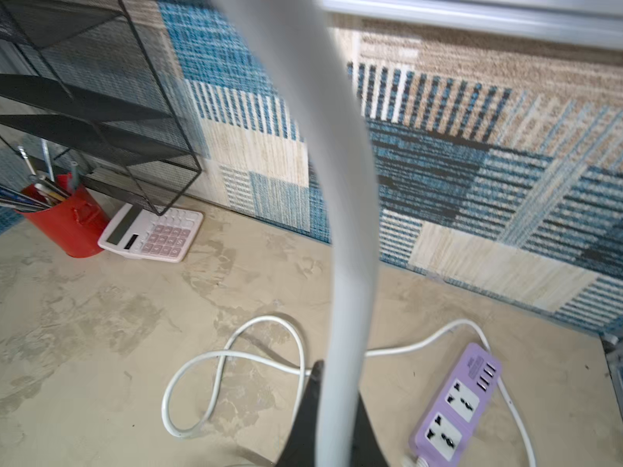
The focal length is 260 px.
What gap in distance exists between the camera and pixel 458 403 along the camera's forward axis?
1.078 feet

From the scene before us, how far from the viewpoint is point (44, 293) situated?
495mm

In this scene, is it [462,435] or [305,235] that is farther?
[305,235]

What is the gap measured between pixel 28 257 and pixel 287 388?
55.9 cm

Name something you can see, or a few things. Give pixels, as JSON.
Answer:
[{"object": "cord", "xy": [346, 202]}]

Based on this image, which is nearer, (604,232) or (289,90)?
(289,90)

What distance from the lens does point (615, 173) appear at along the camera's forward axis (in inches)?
10.50

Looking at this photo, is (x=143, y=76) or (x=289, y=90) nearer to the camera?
(x=289, y=90)

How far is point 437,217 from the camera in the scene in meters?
0.41

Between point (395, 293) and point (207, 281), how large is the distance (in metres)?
0.34

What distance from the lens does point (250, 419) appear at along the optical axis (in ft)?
1.19

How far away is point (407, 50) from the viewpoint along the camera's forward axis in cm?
28.0

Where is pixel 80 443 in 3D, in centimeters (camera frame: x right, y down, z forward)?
(-29.0, 24.8, 35.8)

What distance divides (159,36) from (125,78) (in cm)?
13.2

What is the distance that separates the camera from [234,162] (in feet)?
1.74

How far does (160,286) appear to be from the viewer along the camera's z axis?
0.49m

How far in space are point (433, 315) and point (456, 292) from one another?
0.210ft

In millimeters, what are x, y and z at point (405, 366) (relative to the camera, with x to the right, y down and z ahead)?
(142, 187, 387)
